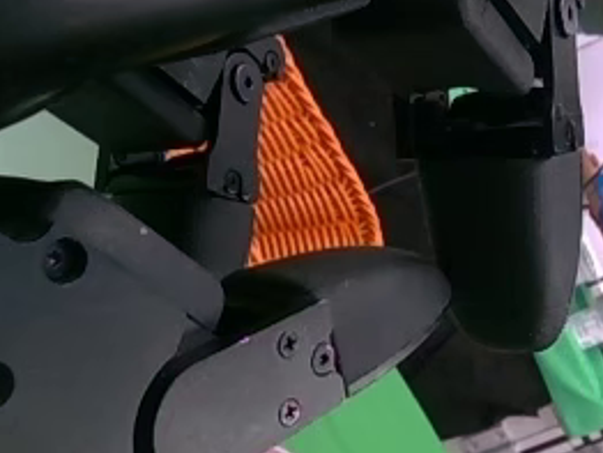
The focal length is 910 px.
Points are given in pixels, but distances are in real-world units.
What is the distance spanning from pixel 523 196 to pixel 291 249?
44.9 centimetres

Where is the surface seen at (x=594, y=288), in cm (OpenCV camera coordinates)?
(41.6, 8.9, 124.1)

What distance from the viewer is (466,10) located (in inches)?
4.59

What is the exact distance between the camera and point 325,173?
0.568 m

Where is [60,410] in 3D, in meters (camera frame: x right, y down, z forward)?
(-0.024, 0.019, 0.098)

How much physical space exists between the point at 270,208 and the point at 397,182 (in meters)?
0.554

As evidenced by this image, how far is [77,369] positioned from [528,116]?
73 mm

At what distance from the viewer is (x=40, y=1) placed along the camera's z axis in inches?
2.67

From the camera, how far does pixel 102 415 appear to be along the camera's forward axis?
0.102 metres

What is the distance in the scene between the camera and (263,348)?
118mm

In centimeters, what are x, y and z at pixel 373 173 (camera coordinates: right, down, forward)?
(9.0, -6.5, 111.1)

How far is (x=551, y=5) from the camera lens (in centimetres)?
12.9

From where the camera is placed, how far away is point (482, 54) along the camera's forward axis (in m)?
0.121

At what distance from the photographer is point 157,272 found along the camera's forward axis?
0.351 feet

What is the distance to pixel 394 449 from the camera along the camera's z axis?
2.269 ft
